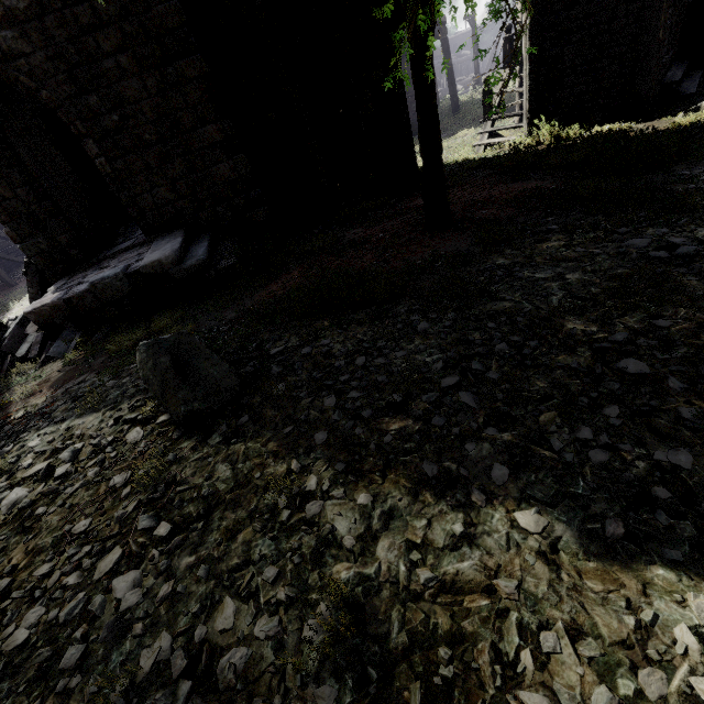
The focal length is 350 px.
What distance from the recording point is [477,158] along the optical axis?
38.9 feet

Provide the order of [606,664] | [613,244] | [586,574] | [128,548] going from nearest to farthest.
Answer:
[606,664]
[586,574]
[128,548]
[613,244]

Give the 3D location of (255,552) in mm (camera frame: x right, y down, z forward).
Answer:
(-671, 1400, 2455)

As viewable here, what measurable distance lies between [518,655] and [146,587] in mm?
2344

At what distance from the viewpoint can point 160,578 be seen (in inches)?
98.0

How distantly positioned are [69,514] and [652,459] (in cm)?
474

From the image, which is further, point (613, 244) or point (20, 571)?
point (613, 244)

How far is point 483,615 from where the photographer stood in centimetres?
184

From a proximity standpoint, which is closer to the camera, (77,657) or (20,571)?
(77,657)

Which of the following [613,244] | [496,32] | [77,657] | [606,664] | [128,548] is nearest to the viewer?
[606,664]

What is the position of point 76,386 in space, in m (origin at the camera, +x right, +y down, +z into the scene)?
(-4.50, 0.57, 5.75)

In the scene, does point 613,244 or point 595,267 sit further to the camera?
point 613,244

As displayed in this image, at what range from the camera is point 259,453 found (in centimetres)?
325

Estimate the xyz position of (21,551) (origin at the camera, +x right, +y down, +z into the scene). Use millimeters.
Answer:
(-2863, 1729, 3049)

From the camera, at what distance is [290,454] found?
10.3 ft

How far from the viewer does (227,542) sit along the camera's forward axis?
2.58m

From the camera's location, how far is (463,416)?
2.95 meters

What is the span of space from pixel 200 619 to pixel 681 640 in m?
2.52

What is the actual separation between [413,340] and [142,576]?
3.24 metres

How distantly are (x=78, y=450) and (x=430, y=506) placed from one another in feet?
13.2

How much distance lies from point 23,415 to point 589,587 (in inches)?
283

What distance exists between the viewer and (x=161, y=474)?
3.37m

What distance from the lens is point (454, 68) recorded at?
175ft
